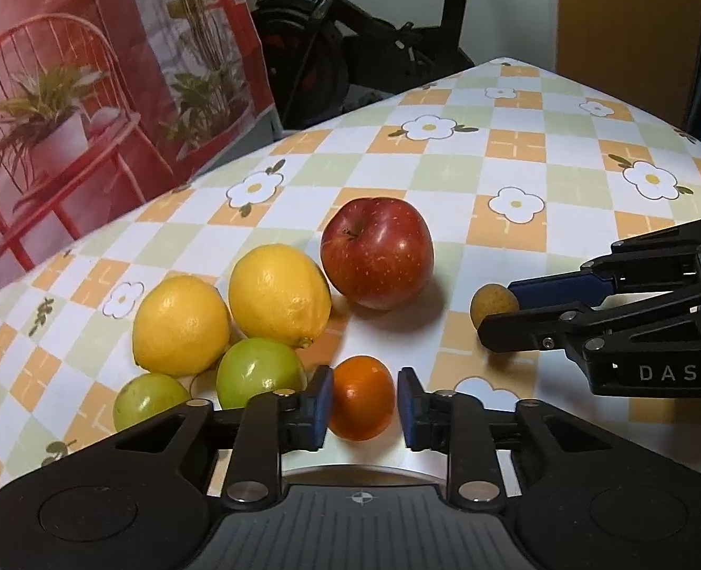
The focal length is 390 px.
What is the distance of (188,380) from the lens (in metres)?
0.224

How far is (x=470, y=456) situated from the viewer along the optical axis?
0.072 meters

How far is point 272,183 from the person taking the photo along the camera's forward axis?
0.350 meters

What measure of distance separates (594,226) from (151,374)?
29.8cm

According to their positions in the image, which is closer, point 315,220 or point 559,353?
point 559,353

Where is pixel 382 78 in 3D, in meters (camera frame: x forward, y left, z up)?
(1.134, -0.098, 0.659)

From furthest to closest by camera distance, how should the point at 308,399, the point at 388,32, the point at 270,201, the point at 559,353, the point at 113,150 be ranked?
the point at 388,32, the point at 113,150, the point at 270,201, the point at 559,353, the point at 308,399

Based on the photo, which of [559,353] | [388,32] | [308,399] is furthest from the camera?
[388,32]

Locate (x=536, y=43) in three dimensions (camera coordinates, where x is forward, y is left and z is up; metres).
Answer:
(1.039, -0.623, 0.817)

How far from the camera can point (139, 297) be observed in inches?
11.24

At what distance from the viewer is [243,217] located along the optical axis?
1.066ft

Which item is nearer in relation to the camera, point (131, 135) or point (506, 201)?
point (506, 201)

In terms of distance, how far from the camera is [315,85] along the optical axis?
1.208 meters

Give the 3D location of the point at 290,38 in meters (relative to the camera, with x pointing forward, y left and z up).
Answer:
(1.078, 0.199, 0.790)

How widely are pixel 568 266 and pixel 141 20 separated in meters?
0.985

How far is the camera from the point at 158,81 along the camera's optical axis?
78.5 centimetres

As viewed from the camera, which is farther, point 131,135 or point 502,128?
point 131,135

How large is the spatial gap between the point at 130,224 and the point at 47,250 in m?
0.473

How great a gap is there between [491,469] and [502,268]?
7.43 inches

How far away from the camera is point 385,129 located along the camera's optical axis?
1.241 feet

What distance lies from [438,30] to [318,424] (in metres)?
1.124

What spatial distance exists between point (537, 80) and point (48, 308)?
0.620m

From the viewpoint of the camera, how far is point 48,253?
634mm
